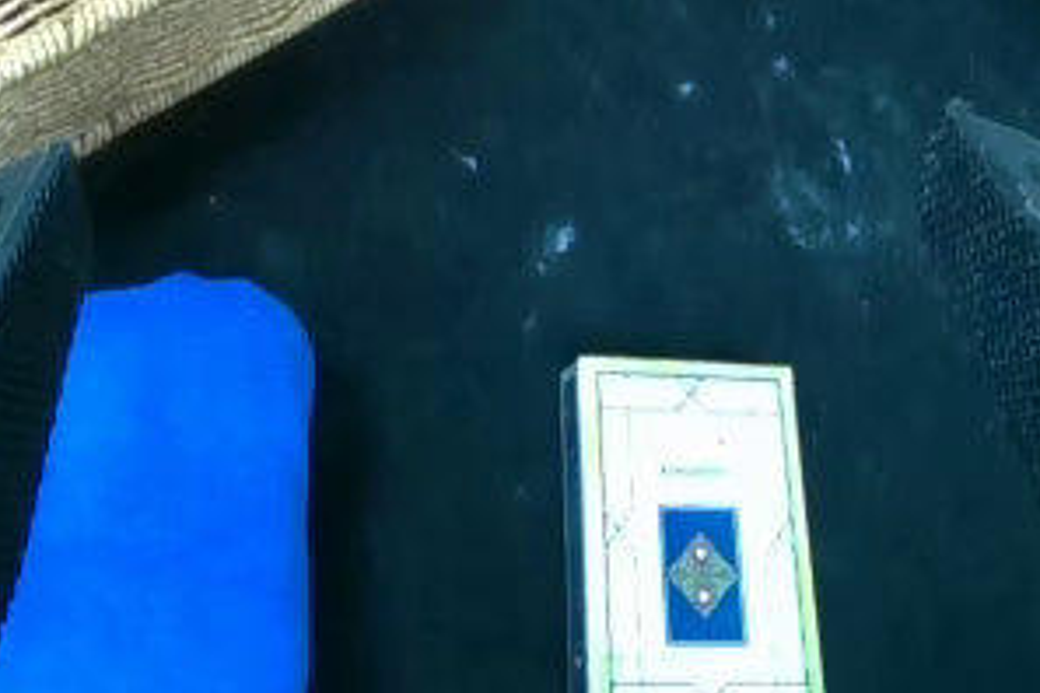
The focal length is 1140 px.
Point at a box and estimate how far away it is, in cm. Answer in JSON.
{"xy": [695, 673], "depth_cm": 27.4}
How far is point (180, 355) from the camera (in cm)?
24.5
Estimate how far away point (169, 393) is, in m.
0.24
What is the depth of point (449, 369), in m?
0.31
